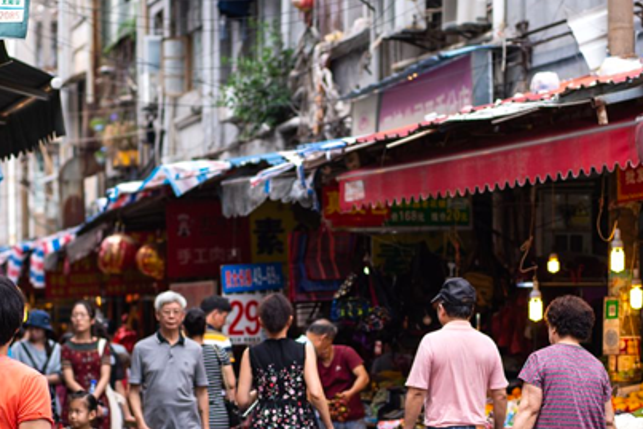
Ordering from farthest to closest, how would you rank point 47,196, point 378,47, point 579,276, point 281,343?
point 47,196, point 378,47, point 579,276, point 281,343

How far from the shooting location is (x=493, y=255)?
16.3m

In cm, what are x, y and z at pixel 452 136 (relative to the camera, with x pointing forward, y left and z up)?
(1303, -112, 67)

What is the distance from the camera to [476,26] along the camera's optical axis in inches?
725

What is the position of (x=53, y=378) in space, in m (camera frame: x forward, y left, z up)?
(11.53, 2.03, -1.24)

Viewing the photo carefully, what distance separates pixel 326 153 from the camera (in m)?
14.7

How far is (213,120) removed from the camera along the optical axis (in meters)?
29.6

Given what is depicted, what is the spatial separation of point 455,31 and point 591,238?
4.28m

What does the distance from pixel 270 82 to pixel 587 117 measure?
1439 centimetres

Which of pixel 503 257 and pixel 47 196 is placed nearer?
pixel 503 257

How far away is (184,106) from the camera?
1238 inches

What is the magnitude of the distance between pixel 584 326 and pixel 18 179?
131ft

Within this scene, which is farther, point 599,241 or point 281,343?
point 599,241

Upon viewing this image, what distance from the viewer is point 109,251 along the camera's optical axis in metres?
21.1

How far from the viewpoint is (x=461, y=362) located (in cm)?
931

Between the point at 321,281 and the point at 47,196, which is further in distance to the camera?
the point at 47,196

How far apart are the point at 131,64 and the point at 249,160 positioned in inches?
770

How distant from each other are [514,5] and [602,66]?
4.21m

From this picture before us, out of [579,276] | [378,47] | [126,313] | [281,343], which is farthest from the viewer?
[126,313]

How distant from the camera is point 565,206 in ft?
50.9

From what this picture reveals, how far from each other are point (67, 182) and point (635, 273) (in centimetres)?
2942

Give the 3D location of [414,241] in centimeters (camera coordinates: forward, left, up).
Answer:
(1742, -106, -31)

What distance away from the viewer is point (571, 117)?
11.6 metres
